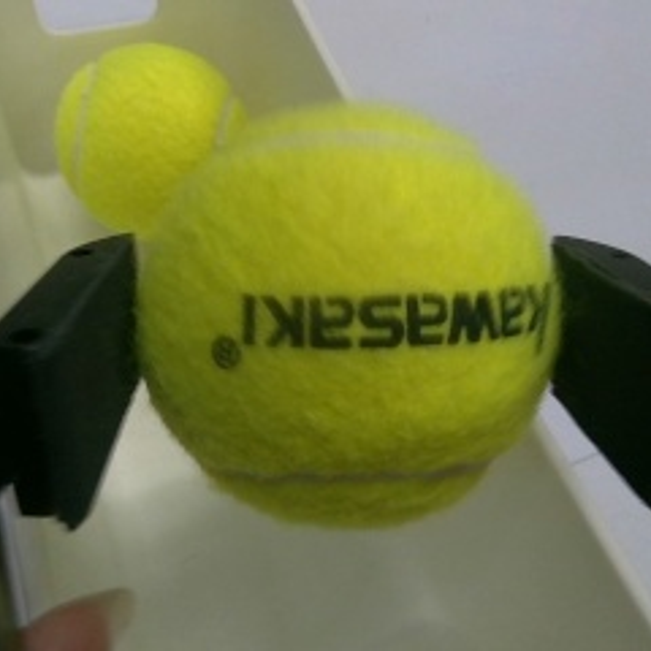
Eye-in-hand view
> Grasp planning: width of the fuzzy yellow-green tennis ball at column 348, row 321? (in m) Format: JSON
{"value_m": 0.052}
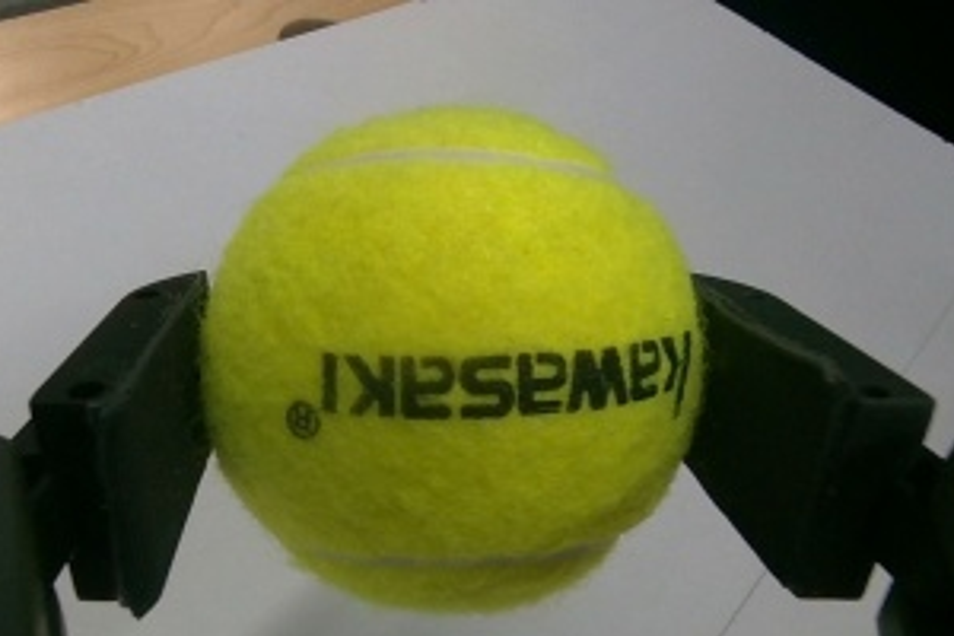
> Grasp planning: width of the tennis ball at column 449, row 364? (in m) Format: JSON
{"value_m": 0.055}
